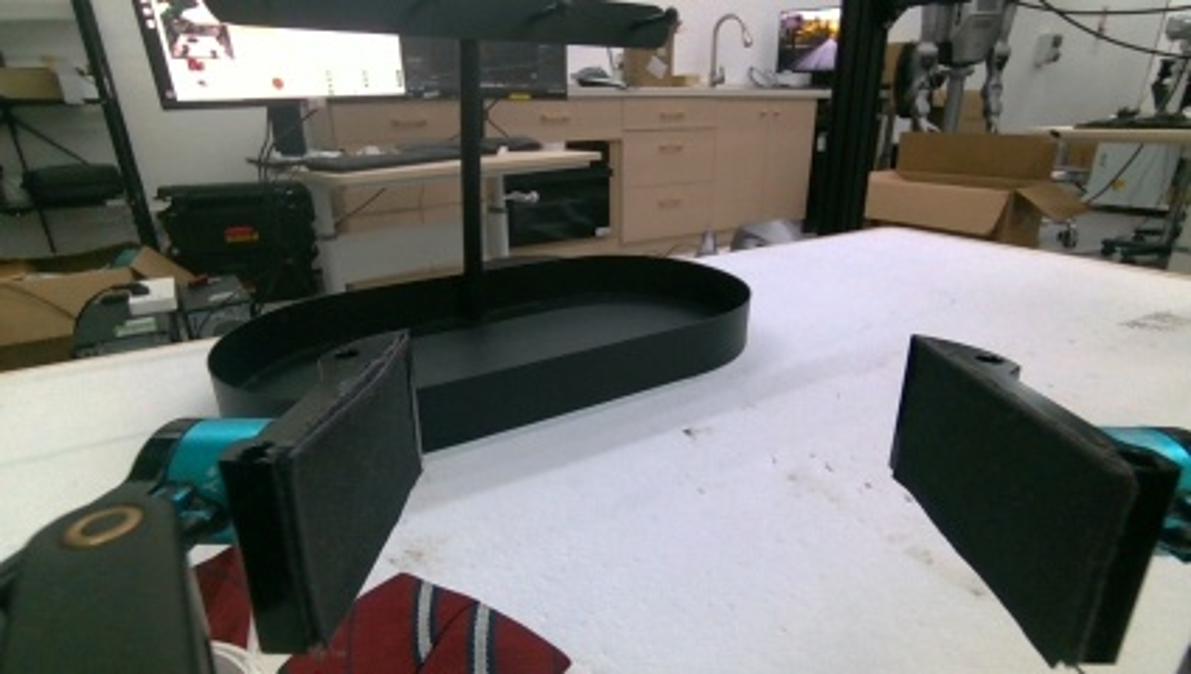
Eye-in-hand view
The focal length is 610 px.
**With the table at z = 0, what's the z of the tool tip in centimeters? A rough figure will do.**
9

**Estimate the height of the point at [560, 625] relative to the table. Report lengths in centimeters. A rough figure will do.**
0

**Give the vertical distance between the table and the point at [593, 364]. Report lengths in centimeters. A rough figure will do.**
2

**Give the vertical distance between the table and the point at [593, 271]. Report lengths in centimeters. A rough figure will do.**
2

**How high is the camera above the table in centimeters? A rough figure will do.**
14

